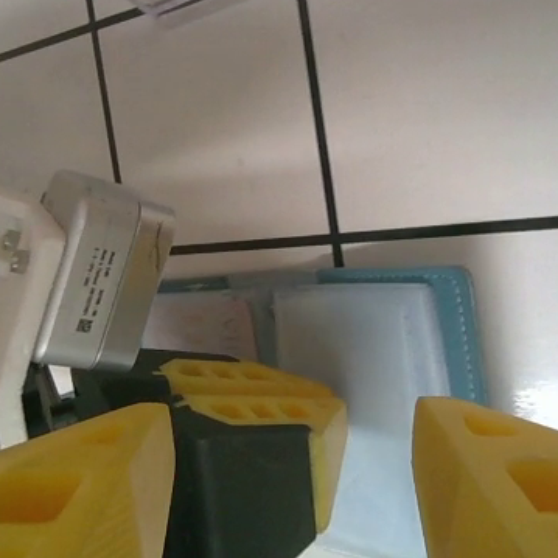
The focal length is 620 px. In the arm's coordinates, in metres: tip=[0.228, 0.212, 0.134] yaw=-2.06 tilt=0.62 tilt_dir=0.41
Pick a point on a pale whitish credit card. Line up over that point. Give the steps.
Pale whitish credit card: pixel (201, 320)
Where the gripper would land: (472, 280)
Error right in the picture ≈ -0.108 m
Error up in the picture ≈ -0.026 m
Picture right, in the arm's axes = (cos(yaw), sin(yaw)) = (cos(-2.06), sin(-2.06)) = (-0.470, -0.883)
Picture up, in the arm's axes = (-sin(yaw), cos(yaw)) = (0.883, -0.470)
Move = error right * picture right + error up * picture up = -0.108 * (-0.470, -0.883) + (-0.026) * (0.883, -0.470) = (0.028, 0.108) m
Goal = tip + move = (0.228, 0.212) + (0.028, 0.108) = (0.256, 0.320) m
Length of the move = sqrt(0.028^2 + 0.108^2) = 0.112 m
Lined up to begin with (within 0.02 m)? 0.112 >= 0.02, so no
